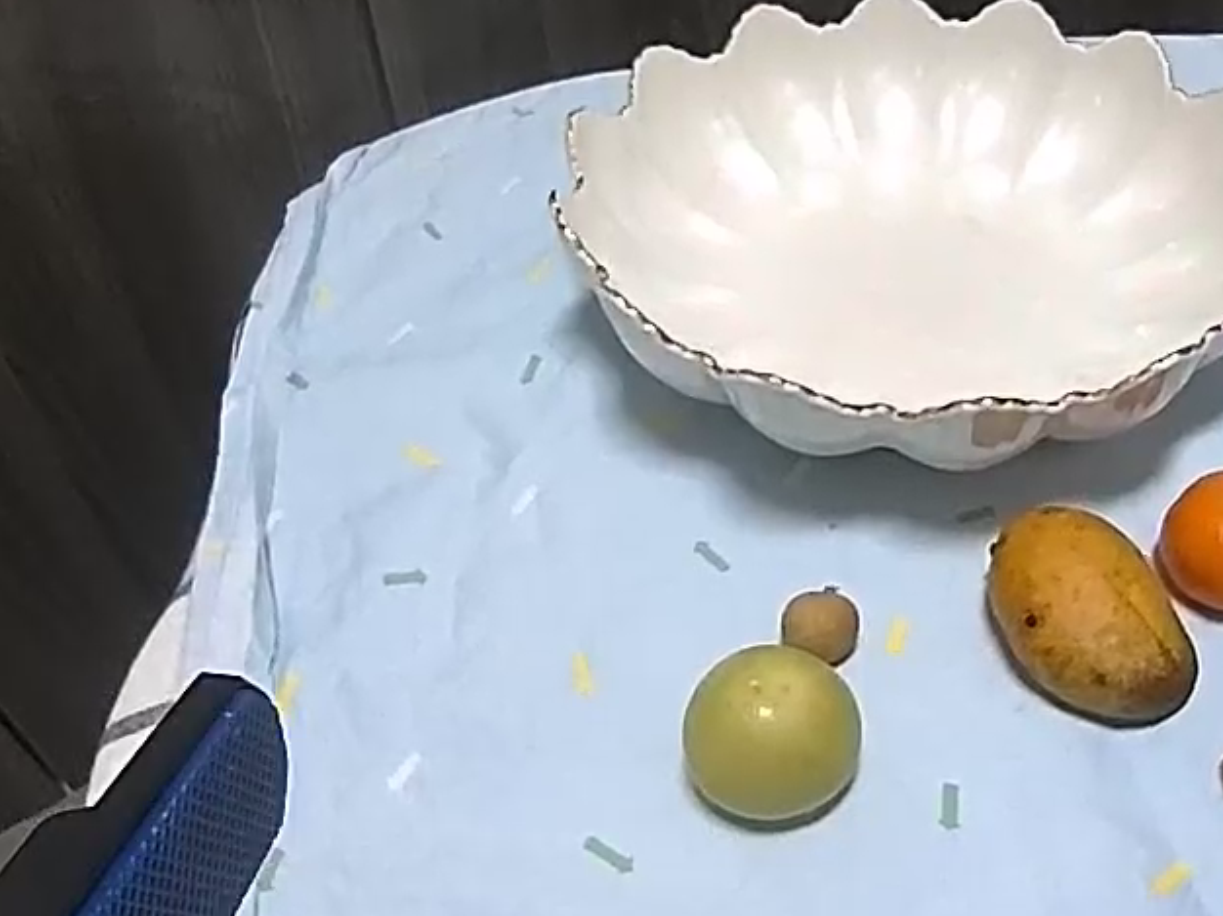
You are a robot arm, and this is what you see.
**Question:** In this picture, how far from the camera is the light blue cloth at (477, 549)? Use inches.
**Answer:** The distance between the lens and the light blue cloth at (477, 549) is 15.3 inches.

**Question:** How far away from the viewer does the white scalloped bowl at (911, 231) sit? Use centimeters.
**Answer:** The estimated depth of the white scalloped bowl at (911, 231) from the camera is 51.0 centimeters.

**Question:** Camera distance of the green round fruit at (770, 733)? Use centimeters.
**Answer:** The green round fruit at (770, 733) lies at roughly 29.3 centimeters from the camera.

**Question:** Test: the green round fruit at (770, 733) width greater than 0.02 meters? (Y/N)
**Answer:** Y

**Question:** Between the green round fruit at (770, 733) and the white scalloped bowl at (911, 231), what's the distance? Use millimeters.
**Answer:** In the real scene, the green round fruit at (770, 733) and the white scalloped bowl at (911, 231) are separated by 269 millimeters, point to point.

